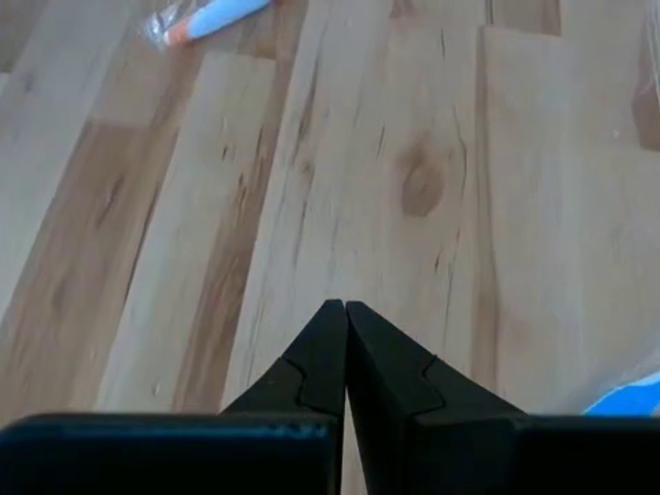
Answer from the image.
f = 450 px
**From the viewpoint of this shot, is the spot at x=378, y=61 under 10 centimetres away? Return a boolean.**
false

**which one closer to camera, the spot at x=609, y=216 or the spot at x=448, y=29?**
the spot at x=609, y=216

**Please determine how far apart the spot at x=630, y=224 and the spot at x=378, y=61 are. I need it in centimeters. No need to be exact. Say it as you would aloud.**
thirteen centimetres

